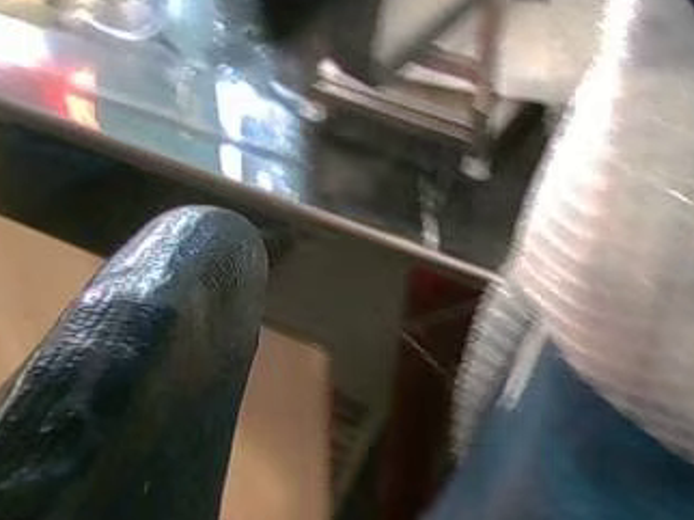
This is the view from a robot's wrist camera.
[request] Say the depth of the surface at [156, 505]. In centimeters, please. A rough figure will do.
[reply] Approximately 7 cm
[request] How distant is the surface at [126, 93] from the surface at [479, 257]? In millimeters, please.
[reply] Approximately 243 mm
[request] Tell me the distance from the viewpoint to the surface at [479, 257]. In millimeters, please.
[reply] Approximately 411 mm
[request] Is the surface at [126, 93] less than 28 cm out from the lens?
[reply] No
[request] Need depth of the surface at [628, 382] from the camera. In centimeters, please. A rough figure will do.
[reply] Approximately 26 cm
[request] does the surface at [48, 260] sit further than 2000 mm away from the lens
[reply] No
